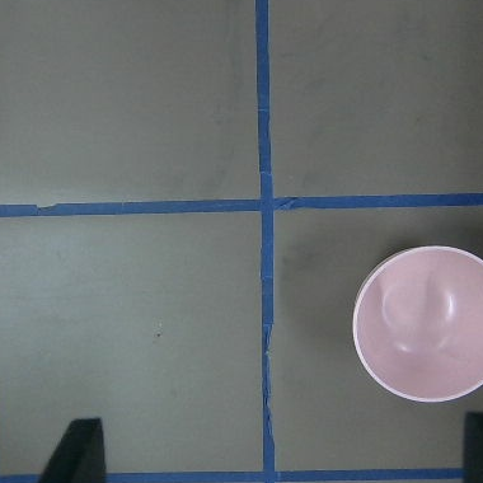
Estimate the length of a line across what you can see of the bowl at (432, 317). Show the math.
Actual size ≈ 11.8 cm
Edges: (434, 247), (434, 401)
Size in the image = 401 − 247 = 154 px
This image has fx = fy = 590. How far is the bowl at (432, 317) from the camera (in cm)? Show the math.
Depth = focal length × actual size ÷ size in the image = 590 × 11.8 ÷ 154 = 45.2 cm
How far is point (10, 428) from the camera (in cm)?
50.9
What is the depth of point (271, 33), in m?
0.462
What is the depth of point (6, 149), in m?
0.478
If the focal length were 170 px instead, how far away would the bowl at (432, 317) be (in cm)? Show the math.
Depth = focal length × actual size ÷ size in the image = 170 × 11.8 ÷ 154 = 13.0 cm
